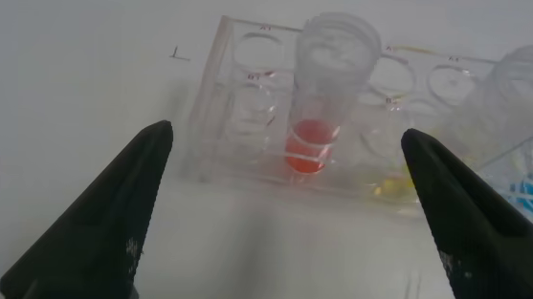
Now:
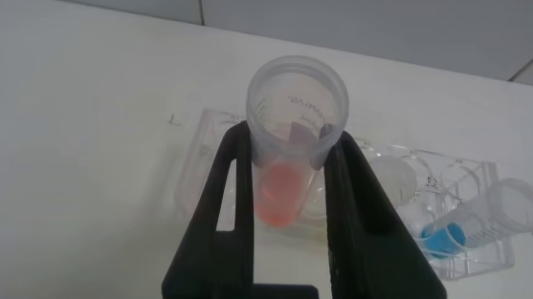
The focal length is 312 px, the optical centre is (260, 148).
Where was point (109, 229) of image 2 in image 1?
hidden
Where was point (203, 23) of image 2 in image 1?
out of view
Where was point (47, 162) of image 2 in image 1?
[19, 103]
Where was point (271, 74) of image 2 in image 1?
moved
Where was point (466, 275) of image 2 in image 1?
out of view
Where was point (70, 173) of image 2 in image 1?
[50, 115]
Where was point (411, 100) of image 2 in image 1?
[481, 24]
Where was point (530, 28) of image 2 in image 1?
out of view
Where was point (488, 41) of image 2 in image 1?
out of view
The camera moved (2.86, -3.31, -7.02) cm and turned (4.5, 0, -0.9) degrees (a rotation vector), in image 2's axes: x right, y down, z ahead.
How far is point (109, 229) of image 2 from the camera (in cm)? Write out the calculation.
In image 1: hidden, so can't triangulate
Depth by eye ≈ 27.9 cm
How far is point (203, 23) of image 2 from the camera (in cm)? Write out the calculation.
In image 1: out of view, so can't triangulate
Depth by eye ≈ 40.5 cm
